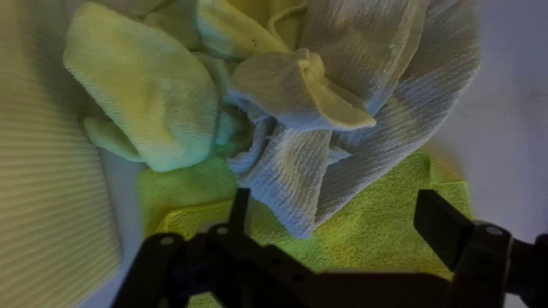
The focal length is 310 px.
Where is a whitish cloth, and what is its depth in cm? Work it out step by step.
Location: (362, 34)
Opposite edges: (303, 32), (411, 152)
Size in the image = sqrt((411 - 303)^2 + (152 - 32)^2) = 161 px
Actual size ≈ 14.3 cm
Distance from the camera = focal length * actual size / size in the image = 310 * 14.3 / 161 = 27.5 cm
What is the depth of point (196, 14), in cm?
26.0
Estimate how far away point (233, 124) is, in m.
0.277
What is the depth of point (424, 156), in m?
0.297
